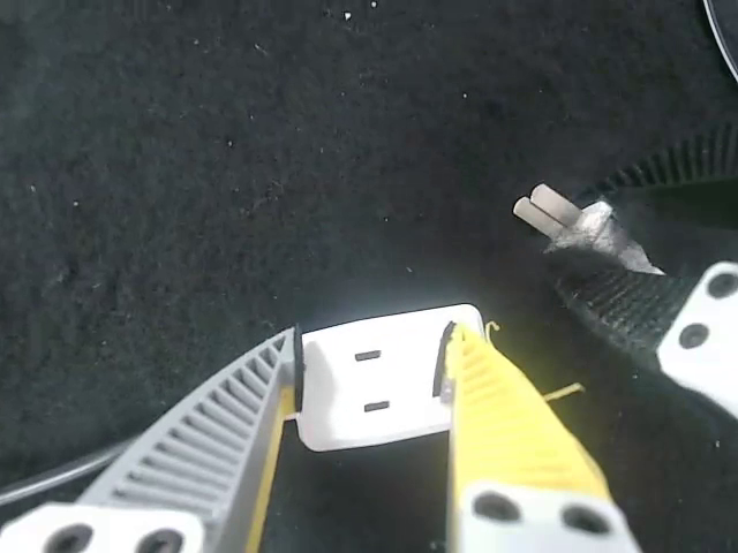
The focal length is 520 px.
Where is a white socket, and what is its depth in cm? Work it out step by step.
Pixel: (376, 392)
Endpoints: (380, 315), (401, 441)
Apparent span = sqrt((401 - 380)^2 + (441 - 315)^2) = 128 px
True span ≈ 2.9 cm
Depth = focal length * true span / apparent span = 520 * 2.9 / 128 = 11.8 cm
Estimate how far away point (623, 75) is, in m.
0.17
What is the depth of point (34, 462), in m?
0.12
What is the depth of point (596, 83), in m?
0.17
